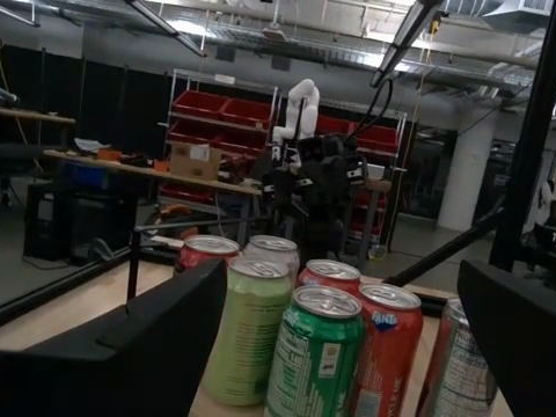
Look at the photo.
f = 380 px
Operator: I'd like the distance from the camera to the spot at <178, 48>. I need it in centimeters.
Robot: around 502.4 centimeters
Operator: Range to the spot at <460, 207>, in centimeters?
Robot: around 486.8 centimeters
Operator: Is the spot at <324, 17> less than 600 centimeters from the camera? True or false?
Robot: true
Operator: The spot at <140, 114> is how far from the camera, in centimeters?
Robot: around 474.5 centimeters
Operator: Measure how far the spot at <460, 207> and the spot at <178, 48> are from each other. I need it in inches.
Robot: around 169.1 inches
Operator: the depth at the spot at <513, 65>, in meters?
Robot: around 3.867 meters
